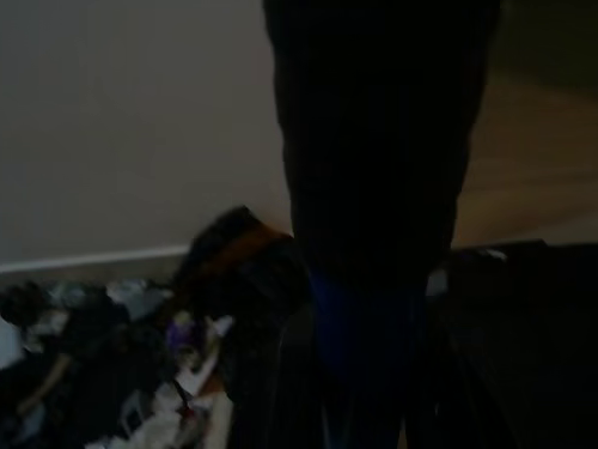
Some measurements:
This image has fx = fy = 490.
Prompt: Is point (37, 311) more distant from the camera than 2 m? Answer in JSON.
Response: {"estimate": false}

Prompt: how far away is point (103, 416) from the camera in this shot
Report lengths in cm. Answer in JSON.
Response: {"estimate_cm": 89.3}

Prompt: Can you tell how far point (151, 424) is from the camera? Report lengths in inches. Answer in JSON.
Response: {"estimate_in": 31.4}

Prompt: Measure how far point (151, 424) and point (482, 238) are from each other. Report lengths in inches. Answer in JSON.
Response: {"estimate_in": 25.8}

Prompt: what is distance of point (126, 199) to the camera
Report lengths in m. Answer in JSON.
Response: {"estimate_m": 0.914}

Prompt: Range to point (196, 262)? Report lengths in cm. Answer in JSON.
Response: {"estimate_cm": 91.9}

